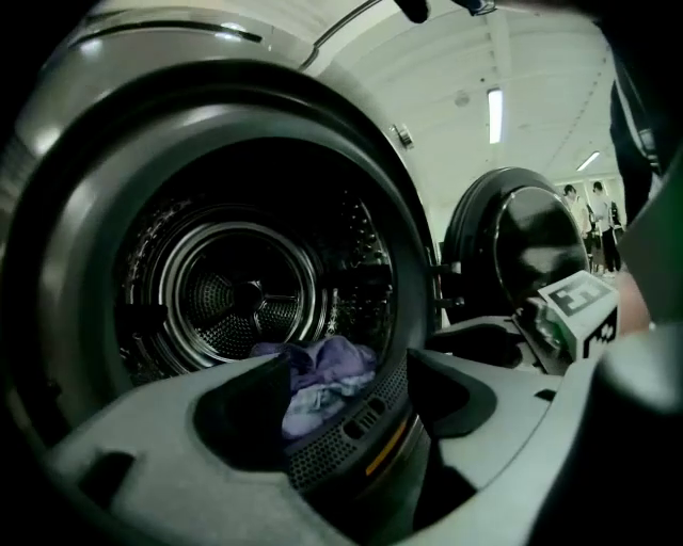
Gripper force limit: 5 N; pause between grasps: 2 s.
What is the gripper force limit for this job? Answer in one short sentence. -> The gripper force limit is 5 N.
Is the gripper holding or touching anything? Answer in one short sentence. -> The jaws are open with cloth just beyond them, and they don't appear to be gripping anything.
Where along the depth axis is the spot at pixel x=301, y=130, counting from the camera? Use cm. -> 10.1
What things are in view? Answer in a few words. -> Open front-loading machine, cloth, gripper jaws, patterned marker, ceiling lights, people
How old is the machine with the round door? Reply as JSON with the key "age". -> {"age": "can't tell from the photo"}
I'm checking: the drum located at x=247, y=287 further than 70 centimetres from the camera? Write 1 for yes and 0 for no. -> 0
